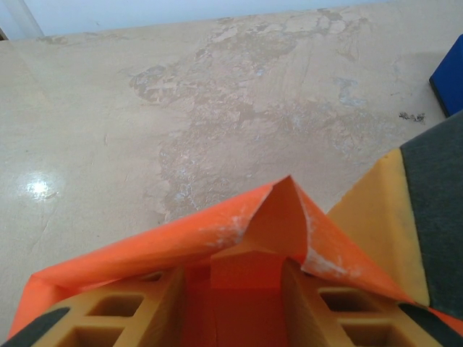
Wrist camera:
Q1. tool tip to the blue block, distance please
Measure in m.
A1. 0.382 m.

